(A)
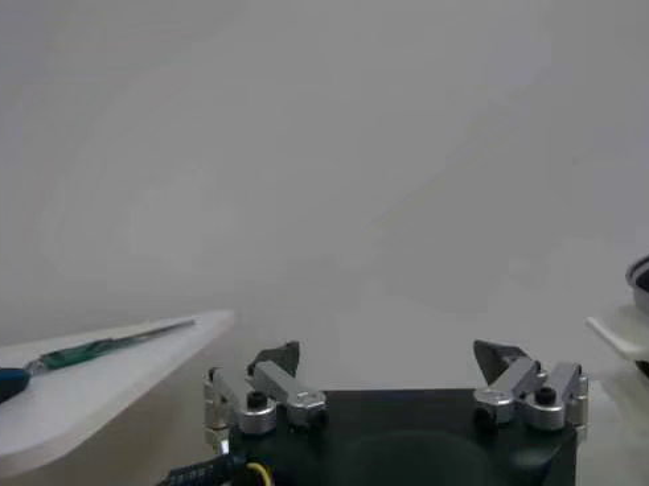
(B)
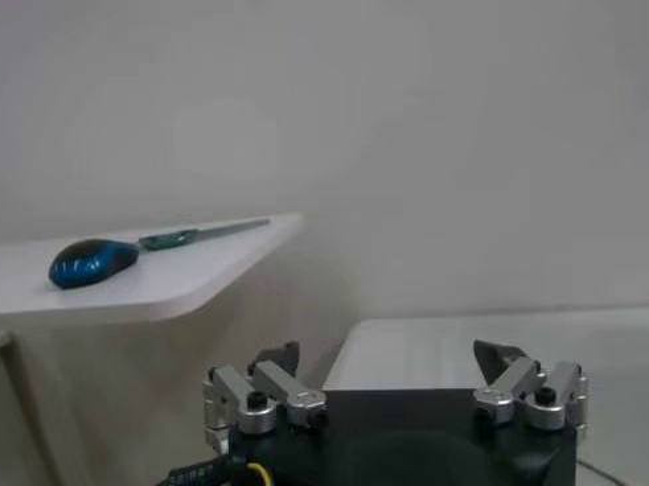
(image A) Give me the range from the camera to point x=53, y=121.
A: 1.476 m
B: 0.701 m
B

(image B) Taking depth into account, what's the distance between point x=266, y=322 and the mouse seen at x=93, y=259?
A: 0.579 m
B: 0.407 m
B

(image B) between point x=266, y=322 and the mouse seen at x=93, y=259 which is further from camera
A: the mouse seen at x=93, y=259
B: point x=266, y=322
B

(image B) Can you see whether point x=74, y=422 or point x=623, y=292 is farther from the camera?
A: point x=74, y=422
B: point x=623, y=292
A

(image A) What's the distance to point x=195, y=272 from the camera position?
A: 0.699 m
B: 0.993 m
A

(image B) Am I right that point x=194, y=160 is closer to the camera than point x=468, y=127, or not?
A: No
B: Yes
A

